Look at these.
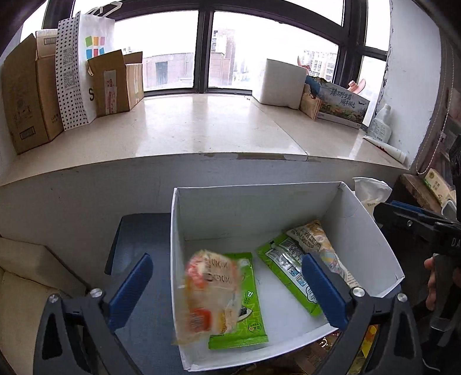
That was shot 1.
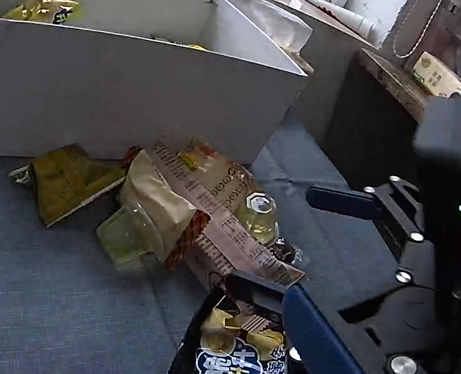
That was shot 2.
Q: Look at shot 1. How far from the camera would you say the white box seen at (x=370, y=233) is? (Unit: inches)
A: Estimated at 8.6 inches.
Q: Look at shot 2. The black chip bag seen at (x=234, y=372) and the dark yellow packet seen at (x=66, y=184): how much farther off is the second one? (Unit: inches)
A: Estimated 1.6 inches.
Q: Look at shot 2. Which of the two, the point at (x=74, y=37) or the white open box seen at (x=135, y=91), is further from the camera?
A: The white open box seen at (x=135, y=91), I'd say.
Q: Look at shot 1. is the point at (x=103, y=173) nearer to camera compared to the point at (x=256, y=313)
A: no
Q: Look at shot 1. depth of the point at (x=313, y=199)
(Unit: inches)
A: About 11.5 inches.
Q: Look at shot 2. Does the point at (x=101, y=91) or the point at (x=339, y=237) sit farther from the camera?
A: The point at (x=339, y=237) lies farther out.
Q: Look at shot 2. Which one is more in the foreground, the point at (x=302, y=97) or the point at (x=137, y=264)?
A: The point at (x=137, y=264) is closest.
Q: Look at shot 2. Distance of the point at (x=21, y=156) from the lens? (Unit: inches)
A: Depth: 10.9 inches.
